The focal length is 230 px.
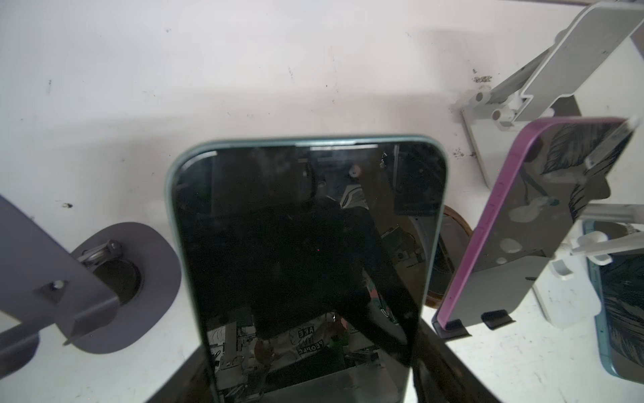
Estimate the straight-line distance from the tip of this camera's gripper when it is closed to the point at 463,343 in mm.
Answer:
183

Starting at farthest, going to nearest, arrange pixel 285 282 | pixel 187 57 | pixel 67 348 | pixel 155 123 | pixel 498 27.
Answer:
1. pixel 498 27
2. pixel 187 57
3. pixel 155 123
4. pixel 67 348
5. pixel 285 282

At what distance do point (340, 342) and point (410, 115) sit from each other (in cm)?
24.9

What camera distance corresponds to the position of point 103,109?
0.207 m

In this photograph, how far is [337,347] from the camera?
75 mm

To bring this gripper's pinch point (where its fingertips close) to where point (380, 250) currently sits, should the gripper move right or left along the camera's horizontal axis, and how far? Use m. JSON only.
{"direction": "right", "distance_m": 0.018}

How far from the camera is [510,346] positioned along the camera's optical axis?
0.208m

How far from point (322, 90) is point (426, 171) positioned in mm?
220

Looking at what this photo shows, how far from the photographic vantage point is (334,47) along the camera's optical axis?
27.3 cm

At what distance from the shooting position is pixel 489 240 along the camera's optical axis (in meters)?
0.129

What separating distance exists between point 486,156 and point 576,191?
0.471 ft

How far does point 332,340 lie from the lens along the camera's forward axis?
7.4cm

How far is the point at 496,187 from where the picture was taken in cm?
11.7

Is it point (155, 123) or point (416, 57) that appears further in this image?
point (416, 57)

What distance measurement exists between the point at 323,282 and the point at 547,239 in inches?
6.38

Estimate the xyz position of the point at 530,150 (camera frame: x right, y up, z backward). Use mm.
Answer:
(98, 20, -105)

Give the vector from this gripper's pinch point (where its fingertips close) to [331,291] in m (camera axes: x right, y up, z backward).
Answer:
(0.004, 0.024, 0.027)

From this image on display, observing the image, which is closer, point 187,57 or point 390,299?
point 390,299

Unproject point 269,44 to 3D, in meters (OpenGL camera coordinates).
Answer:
(-0.059, 0.162, -0.259)

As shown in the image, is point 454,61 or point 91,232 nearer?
point 91,232

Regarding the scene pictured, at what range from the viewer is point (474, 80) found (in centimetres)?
29.5

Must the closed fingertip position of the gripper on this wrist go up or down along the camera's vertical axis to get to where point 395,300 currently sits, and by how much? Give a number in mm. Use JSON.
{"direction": "up", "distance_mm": 19}

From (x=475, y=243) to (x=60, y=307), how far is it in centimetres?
22.5

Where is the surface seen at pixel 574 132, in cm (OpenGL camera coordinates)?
(12.0, 2.8, -10.7)

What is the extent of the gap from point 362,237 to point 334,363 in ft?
0.148

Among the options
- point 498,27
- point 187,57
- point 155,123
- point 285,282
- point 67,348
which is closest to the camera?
point 285,282

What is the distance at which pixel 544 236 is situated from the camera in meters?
0.140
